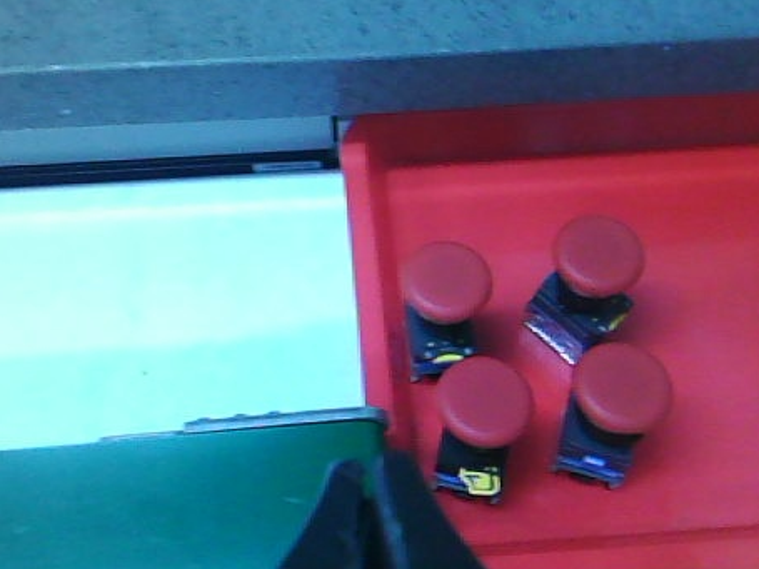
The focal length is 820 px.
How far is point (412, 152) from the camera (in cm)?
45.4
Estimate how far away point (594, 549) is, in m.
0.335
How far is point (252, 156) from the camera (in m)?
0.471
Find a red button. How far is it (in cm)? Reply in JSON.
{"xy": [482, 399], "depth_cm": 31.7}
